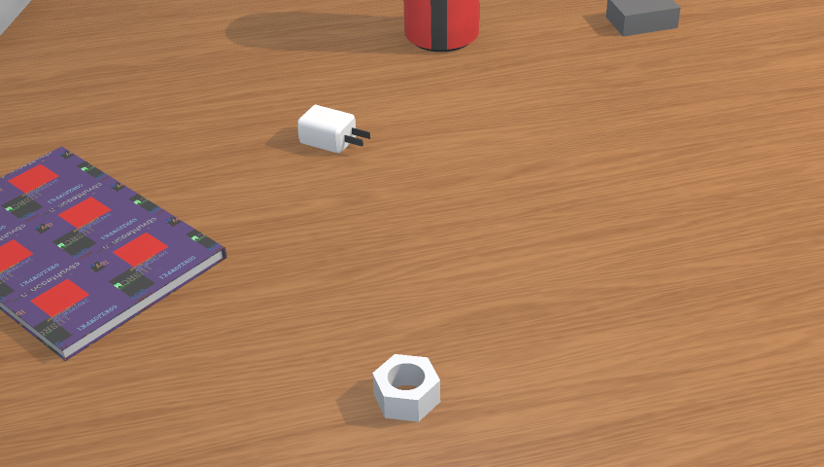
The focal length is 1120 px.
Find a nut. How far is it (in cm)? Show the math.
Location: (411, 399)
Opposite edges: (373, 387), (439, 387)
Size in pixels = 439 - 373 = 66 px
Real size: about 4.2 cm
Distance = focal length * real size / size in pixels = 1120 * 4.2 / 66 = 71.3 cm
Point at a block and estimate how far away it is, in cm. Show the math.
Location: (642, 16)
Opposite edges: (606, 18), (678, 18)
Size in pixels = 678 - 606 = 72 px
Real size: about 7.1 cm
Distance = focal length * real size / size in pixels = 1120 * 7.1 / 72 = 110.4 cm
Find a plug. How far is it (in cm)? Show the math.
Location: (329, 129)
Opposite edges: (297, 121), (355, 136)
Size in pixels = sqrt((355 - 297)^2 + (136 - 121)^2) = 60 px
Real size: about 5.1 cm
Distance = focal length * real size / size in pixels = 1120 * 5.1 / 60 = 95.2 cm
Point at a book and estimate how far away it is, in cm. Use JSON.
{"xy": [87, 252], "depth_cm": 84.7}
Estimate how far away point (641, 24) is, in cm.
110.9
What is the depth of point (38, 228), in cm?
87.2
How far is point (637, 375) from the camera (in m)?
0.747
